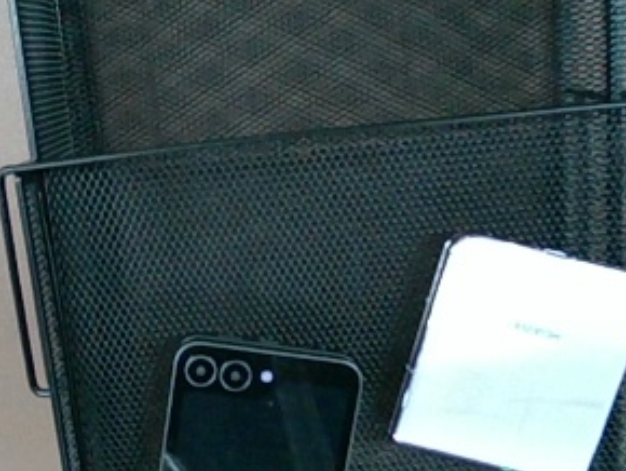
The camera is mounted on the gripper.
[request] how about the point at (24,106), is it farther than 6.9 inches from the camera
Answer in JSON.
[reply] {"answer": true}
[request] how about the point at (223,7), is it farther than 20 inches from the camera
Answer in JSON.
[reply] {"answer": false}
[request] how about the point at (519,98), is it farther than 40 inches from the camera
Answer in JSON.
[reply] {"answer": false}
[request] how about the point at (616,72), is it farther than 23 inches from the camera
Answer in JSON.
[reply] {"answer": false}
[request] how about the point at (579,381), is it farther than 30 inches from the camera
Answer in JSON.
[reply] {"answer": false}
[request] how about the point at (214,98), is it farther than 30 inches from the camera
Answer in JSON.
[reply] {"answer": false}
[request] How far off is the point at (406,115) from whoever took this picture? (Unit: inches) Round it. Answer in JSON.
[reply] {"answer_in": 17}
